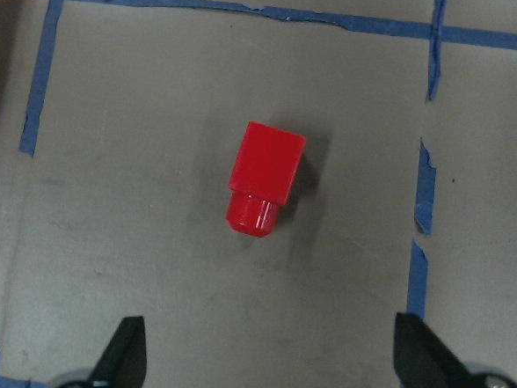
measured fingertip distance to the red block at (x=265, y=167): 8 centimetres
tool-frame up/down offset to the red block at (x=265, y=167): up by 6 centimetres
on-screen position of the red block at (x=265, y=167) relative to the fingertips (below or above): above
